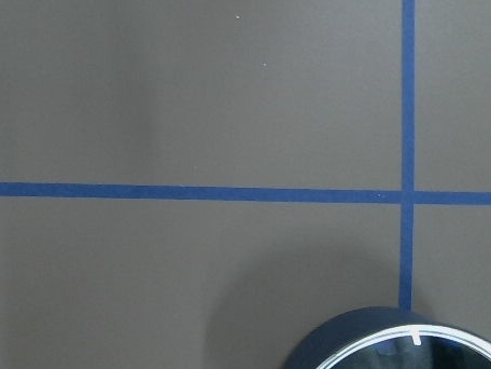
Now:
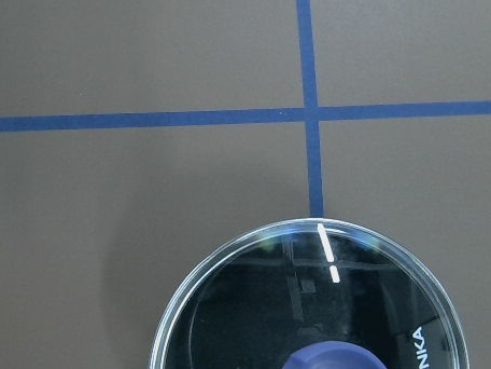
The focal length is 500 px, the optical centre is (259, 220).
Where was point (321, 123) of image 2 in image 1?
[416, 206]
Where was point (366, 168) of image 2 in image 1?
[454, 252]
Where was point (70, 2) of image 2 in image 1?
[190, 78]
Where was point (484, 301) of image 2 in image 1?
out of view
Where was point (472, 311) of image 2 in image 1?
out of view
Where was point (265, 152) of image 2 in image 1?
[362, 231]
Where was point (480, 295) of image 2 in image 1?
out of view
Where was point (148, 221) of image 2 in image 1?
[249, 289]
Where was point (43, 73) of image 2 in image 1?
[161, 145]
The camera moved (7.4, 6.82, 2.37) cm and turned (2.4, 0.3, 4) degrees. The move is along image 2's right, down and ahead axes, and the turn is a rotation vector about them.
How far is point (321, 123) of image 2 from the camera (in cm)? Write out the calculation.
Match in image 1: (416, 206)
Lens distortion: small
With the camera's turn undone = (416, 206) rotated by (-2.4, -0.3, -4) degrees = (412, 216)
Disparity in y = 216 - 123 = 93 px
Pixels from centre = 216 - 220 = -4 px
Depth = (focal length * move down - pixels from centre * move ahead) / disparity = (500 * 6.82 - (-4) * 2.37) / 93 = (3410 - (-9.48)) / 93 = 3419.48 / 93 = 36.8 cm
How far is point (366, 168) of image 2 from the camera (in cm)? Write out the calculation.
Match in image 1: (454, 252)
Lens distortion: small
With the camera's turn undone = (454, 252) rotated by (-2.4, -0.3, -4) degrees = (454, 259)
Disparity in y = 259 - 168 = 91 px
Pixels from centre = 259 - 220 = 39 px
Depth = (focal length * move down - pixels from centre * move ahead) / disparity = (500 * 6.82 - 39 * 2.37) / 91 = (3410 - 92.43) / 91 = 3317.57 / 91 = 36.5 cm
